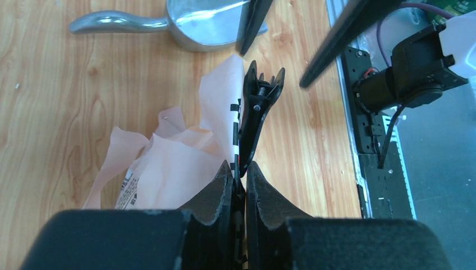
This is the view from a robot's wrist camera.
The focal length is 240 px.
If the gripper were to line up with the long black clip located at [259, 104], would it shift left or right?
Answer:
right
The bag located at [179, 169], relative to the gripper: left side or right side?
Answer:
left
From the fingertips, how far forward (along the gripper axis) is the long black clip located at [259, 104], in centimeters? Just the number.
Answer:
2
